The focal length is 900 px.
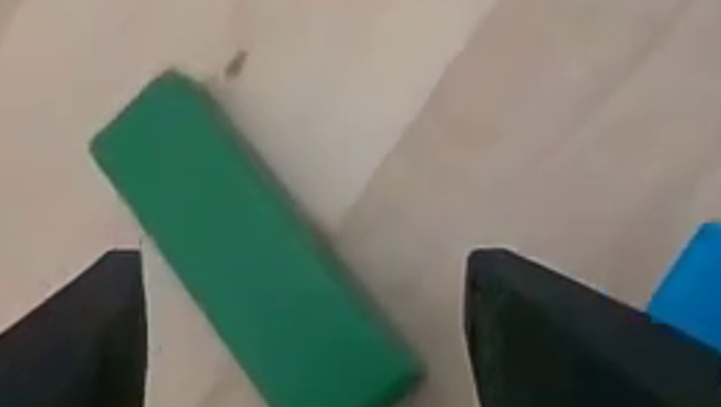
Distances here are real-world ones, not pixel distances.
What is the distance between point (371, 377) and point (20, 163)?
96 mm

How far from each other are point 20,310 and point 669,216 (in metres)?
0.14

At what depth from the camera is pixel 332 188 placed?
0.18m

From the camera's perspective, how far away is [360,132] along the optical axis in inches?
7.16

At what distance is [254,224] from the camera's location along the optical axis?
0.561 feet

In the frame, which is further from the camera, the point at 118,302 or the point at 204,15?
the point at 204,15

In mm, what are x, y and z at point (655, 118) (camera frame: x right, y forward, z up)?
(51, 170, 15)

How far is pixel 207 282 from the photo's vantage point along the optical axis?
17.2 centimetres

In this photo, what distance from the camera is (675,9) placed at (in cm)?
17.1

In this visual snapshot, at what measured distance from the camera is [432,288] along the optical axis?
176 mm

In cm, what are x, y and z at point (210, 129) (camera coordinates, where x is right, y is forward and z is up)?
(-3.0, 17.4, 1.4)

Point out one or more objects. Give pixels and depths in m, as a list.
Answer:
- green bar [249, 260]: 0.170 m

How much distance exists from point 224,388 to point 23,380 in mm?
117

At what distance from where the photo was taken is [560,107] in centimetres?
17.4

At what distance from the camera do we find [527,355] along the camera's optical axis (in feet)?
0.30

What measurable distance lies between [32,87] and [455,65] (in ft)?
0.32

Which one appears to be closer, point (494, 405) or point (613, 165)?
point (494, 405)
